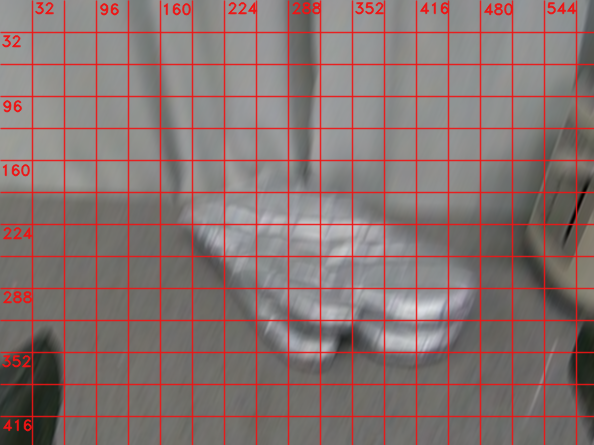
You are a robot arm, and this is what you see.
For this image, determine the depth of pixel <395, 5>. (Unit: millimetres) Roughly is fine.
578mm
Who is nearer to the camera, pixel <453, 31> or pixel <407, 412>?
pixel <407, 412>
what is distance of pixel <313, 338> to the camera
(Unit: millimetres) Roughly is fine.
488mm
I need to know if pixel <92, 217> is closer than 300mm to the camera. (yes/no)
no
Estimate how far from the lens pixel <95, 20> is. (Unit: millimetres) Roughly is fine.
586mm
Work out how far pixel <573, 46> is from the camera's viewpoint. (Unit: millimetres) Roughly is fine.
599mm
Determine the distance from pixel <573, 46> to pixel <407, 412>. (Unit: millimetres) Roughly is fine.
382mm
